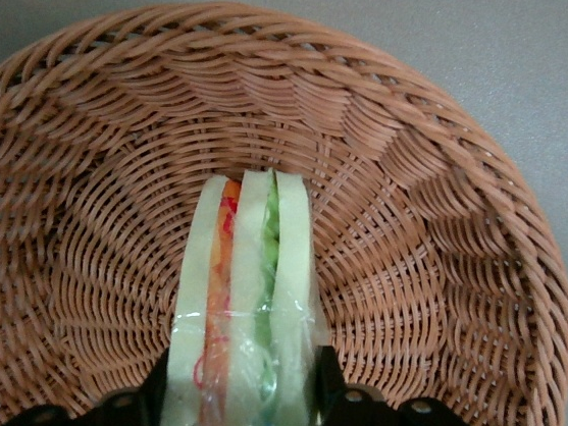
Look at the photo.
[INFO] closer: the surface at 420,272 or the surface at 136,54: surface at 136,54
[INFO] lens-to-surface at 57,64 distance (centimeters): 15
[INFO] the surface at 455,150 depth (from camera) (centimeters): 13
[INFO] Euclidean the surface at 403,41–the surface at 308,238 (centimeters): 10
